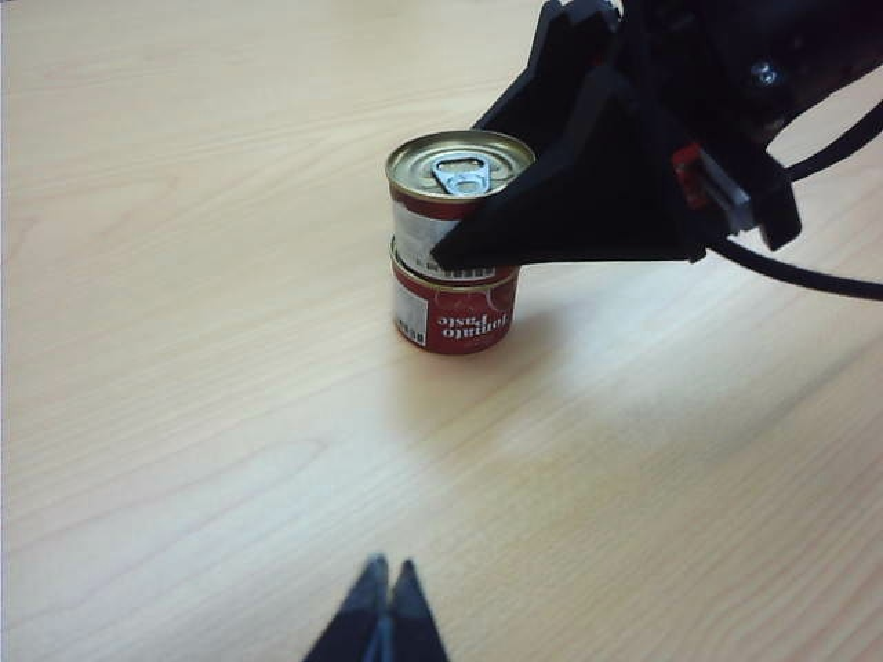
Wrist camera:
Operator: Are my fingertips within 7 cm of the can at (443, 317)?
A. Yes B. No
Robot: B. No
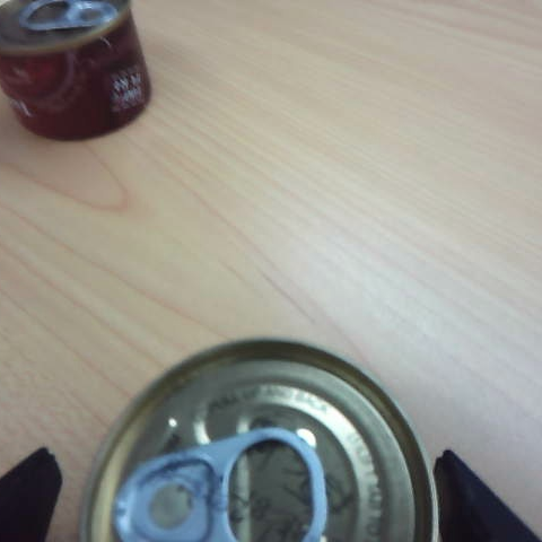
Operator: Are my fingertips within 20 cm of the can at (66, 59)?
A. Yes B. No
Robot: A. Yes
